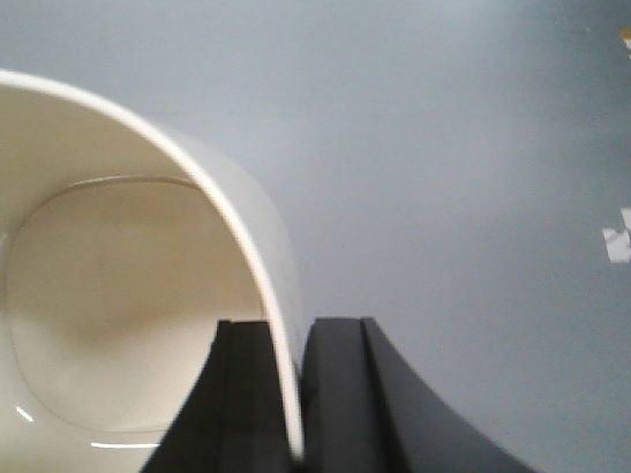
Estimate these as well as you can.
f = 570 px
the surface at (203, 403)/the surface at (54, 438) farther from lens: The surface at (54, 438)
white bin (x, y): (100, 271)
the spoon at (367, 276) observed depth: No spoon visible
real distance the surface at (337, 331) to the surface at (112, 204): 0.091 m
